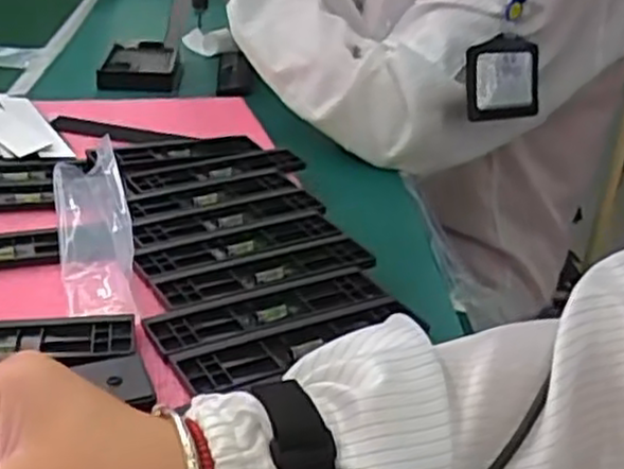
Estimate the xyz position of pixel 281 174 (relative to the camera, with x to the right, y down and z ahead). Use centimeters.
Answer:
(-2.8, -5.3, 70.3)

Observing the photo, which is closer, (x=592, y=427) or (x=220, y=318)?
(x=592, y=427)

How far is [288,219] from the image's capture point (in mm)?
623

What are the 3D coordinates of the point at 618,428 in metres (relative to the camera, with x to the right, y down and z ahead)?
(0.140, 0.089, 0.366)

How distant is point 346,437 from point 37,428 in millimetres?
127

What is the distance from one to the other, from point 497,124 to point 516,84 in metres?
0.04

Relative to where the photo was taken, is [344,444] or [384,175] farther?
[384,175]

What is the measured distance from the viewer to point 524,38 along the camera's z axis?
78.8cm

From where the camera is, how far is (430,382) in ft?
1.14

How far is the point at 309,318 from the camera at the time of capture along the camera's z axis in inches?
19.70

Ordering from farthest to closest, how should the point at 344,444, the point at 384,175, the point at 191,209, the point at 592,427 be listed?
the point at 384,175, the point at 191,209, the point at 592,427, the point at 344,444

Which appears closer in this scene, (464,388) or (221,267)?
(464,388)

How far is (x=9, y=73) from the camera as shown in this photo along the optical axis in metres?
1.02

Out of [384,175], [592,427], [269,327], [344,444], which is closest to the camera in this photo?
[344,444]

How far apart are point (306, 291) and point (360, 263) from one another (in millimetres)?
57

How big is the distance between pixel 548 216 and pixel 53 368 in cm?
81.5

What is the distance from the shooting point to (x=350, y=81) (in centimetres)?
76.7

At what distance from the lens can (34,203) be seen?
62.8 cm

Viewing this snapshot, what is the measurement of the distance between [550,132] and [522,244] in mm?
146

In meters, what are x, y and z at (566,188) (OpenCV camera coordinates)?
(0.319, -0.057, 1.020)

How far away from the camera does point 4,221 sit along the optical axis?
2.005 feet

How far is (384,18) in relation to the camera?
1037mm

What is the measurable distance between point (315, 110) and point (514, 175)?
11.81 inches
